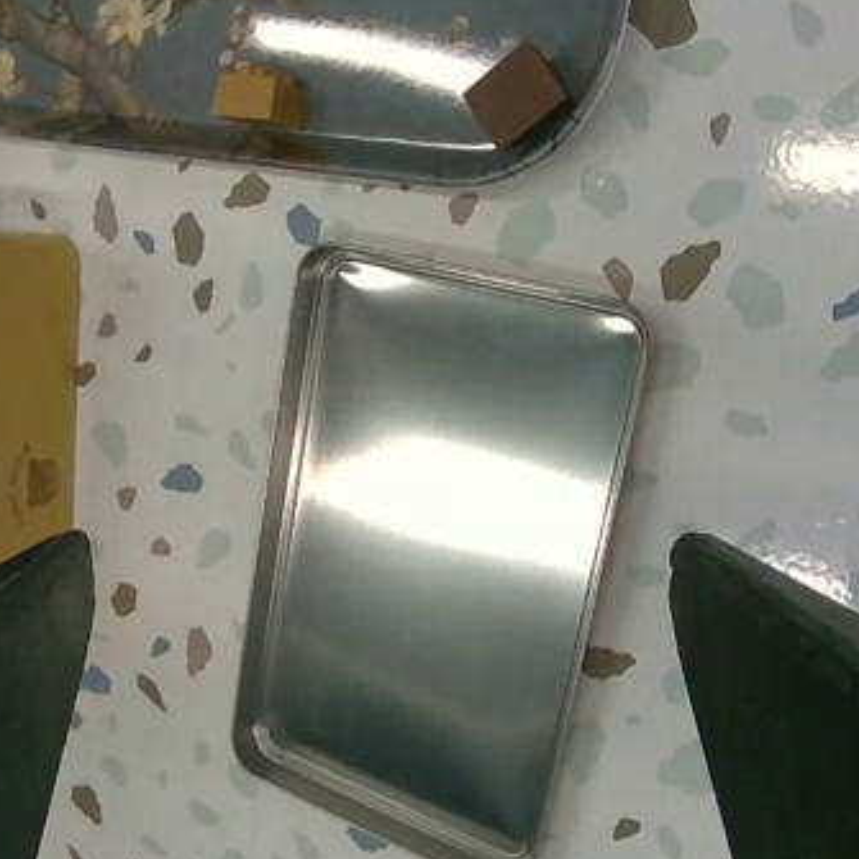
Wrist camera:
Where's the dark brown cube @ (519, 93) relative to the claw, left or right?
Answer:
That's right.
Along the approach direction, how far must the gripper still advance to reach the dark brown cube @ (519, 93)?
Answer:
The dark brown cube @ (519, 93): 16.7 cm.
